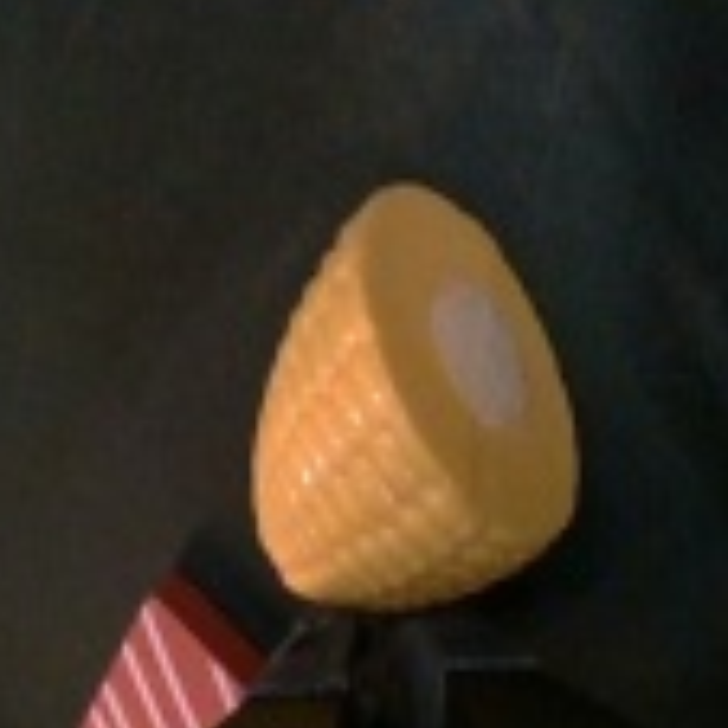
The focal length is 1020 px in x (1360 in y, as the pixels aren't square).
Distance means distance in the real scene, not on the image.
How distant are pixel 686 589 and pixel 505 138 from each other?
0.054m

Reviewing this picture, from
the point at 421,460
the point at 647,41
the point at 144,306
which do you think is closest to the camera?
the point at 421,460

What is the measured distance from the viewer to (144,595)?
0.545ft

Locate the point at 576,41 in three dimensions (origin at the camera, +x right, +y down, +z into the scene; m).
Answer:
(0.028, -0.032, 0.140)

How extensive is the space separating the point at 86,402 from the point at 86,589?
0.080 feet

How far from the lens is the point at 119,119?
0.513ft

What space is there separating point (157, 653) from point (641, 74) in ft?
0.304

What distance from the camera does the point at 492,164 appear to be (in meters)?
0.144

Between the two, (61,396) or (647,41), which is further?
(61,396)

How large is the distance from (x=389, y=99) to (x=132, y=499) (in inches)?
2.48

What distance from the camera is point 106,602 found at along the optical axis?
168mm

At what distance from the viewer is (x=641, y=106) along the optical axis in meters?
0.139

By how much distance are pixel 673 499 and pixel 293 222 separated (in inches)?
2.46

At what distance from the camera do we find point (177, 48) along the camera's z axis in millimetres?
153

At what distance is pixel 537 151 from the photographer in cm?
14.3

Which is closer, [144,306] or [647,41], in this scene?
[647,41]

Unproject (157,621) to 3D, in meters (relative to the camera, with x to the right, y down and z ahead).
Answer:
(-0.031, 0.029, 0.151)

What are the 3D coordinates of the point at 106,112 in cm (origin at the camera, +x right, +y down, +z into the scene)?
(-3.9, -2.8, 15.7)

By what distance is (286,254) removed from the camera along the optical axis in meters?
0.153

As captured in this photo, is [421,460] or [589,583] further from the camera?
[589,583]

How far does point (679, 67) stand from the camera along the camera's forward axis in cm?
13.8

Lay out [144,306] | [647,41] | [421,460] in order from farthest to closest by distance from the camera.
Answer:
[144,306]
[647,41]
[421,460]

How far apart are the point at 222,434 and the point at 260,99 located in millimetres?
38
